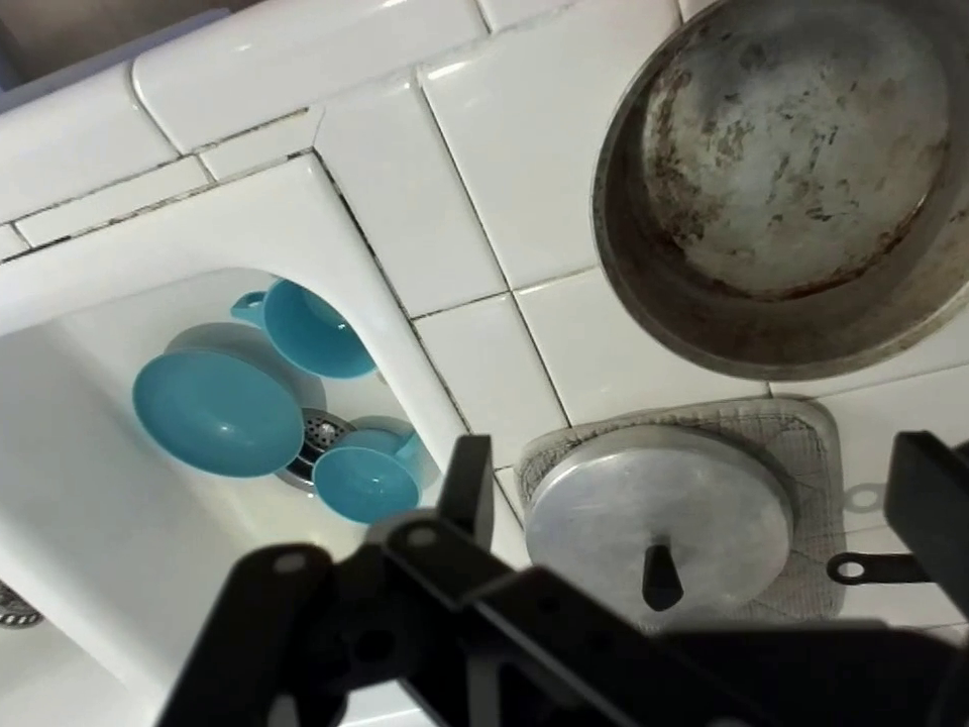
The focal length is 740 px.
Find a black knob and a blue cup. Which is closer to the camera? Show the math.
Black knob: at (661, 587), depth ≈ 39.4 cm
Blue cup: at (307, 329), depth ≈ 57.3 cm
Depths: 39.4 < 57.3
Closer to the camera: black knob
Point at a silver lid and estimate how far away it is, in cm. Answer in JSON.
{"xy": [657, 503], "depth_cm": 40.3}
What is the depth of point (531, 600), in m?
0.093
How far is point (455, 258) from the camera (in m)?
0.361
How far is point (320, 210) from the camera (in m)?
0.347
